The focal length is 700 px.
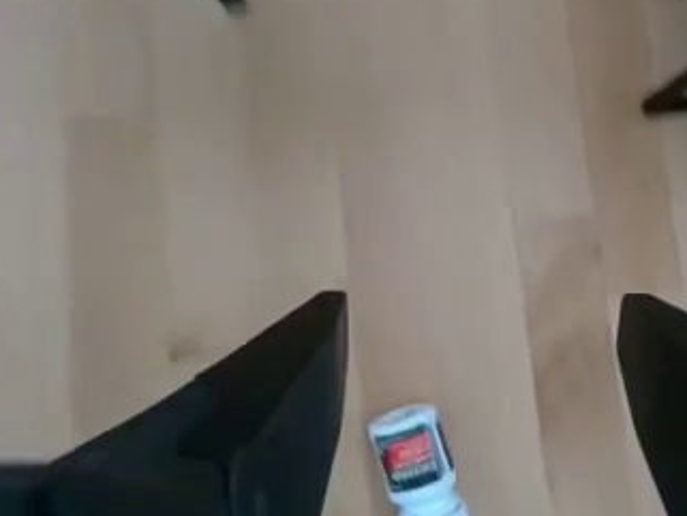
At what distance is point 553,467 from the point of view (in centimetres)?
35.9

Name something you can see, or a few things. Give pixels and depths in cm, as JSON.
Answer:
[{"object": "white bottle", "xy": [418, 482], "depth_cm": 31.4}]

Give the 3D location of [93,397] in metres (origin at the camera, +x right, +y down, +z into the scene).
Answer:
(-0.122, 0.068, 0.357)

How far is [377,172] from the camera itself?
374mm

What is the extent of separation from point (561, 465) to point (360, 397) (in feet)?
0.366

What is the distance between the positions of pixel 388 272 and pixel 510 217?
74 millimetres

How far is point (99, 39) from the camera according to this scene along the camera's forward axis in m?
0.374

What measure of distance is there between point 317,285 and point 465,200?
0.303ft

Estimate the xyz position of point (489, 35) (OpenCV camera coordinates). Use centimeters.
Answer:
(8.4, -12.8, 38.4)

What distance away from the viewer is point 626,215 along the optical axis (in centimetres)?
37.6

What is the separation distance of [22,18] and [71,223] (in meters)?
0.114

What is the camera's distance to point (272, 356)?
84 mm

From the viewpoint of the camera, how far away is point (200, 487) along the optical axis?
59mm

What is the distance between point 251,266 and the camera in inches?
14.42

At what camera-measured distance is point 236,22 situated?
1.241 feet
